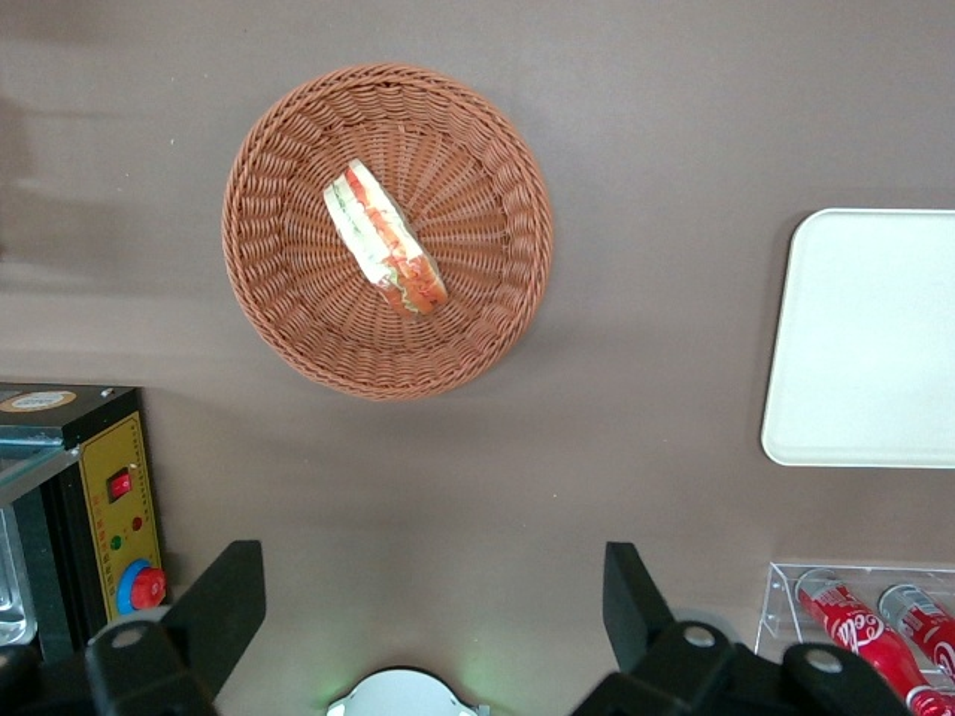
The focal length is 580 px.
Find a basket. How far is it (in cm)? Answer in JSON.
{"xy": [284, 299], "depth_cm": 56.2}
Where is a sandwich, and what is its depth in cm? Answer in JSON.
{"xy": [384, 239], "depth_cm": 45.9}
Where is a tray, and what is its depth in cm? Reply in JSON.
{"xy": [866, 336], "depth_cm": 58.1}
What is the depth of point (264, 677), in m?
0.71
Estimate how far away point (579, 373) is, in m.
0.60
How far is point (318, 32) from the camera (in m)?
0.52
